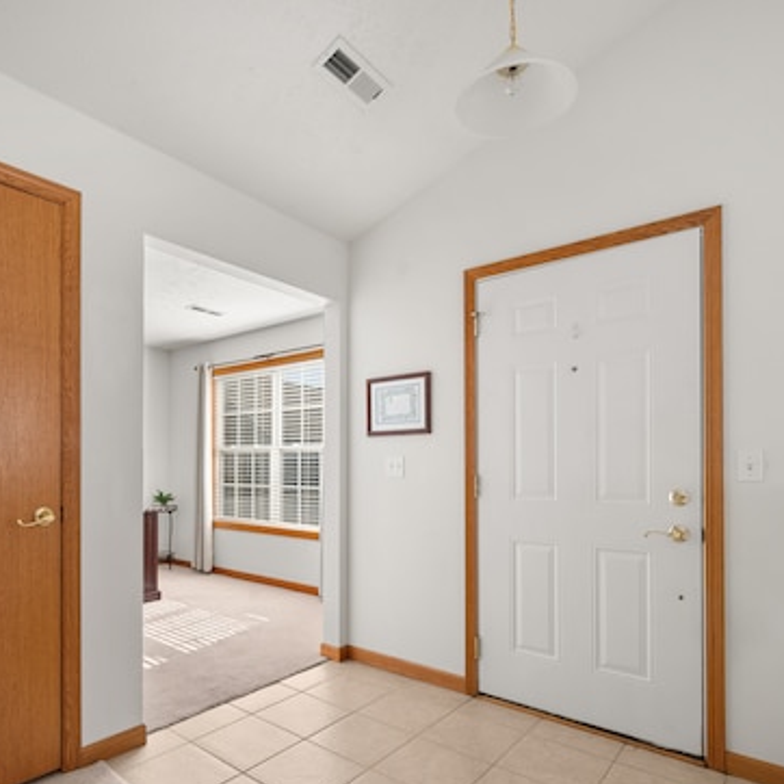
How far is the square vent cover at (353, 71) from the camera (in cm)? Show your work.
Edges: (328, 47), (380, 97)
Physical size ≈ 30.7 cm
Apparent size = √((380 − 328)² + (97 − 47)²) = 72 px
Focal length ≈ 570 px
Distance = focal length × physical size ÷ apparent size = 570 × 30.7 ÷ 72 = 243.0 cm
